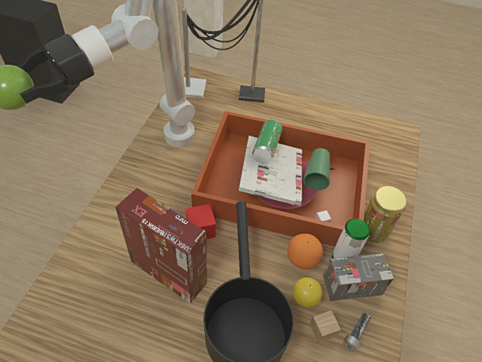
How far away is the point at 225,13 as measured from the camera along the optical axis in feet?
9.658

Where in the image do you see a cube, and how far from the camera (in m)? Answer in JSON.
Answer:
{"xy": [202, 219], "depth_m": 0.981}

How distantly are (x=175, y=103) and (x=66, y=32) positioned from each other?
6.536 feet

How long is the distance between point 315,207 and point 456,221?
1172mm

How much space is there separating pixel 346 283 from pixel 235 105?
2.175ft

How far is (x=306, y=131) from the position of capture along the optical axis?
3.803 feet

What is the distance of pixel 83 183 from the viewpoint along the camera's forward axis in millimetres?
1964

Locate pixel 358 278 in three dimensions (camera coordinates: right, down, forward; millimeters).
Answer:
(242, 201, 885)

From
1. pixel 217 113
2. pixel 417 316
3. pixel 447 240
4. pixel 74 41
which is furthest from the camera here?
pixel 447 240

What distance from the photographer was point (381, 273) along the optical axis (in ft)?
2.938

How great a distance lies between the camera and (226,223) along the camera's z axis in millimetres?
1047

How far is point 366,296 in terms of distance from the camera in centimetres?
94.5

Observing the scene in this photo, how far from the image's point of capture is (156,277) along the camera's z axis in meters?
0.932

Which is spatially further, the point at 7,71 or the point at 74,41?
the point at 74,41

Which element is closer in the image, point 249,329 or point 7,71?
point 7,71

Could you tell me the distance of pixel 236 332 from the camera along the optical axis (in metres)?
0.878

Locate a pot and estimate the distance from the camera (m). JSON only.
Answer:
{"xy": [247, 313], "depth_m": 0.904}

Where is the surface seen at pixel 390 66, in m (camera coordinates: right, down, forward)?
(0.925, -0.706, 2.662)

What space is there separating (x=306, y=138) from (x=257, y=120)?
5.63 inches
